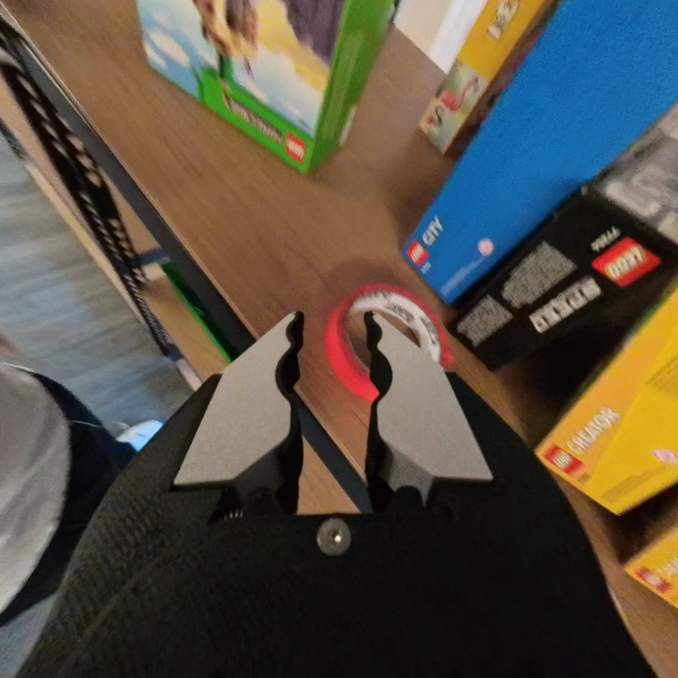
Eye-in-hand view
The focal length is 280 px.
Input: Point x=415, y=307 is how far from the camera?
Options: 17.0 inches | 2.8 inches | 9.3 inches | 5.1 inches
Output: 9.3 inches
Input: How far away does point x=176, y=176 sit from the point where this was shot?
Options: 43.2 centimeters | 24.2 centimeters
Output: 24.2 centimeters
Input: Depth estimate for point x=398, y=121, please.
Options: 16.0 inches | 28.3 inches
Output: 16.0 inches
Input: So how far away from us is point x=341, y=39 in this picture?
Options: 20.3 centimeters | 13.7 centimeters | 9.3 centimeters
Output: 20.3 centimeters
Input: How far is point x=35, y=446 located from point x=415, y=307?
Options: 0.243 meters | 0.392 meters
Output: 0.392 meters
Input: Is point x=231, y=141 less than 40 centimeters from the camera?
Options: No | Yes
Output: Yes
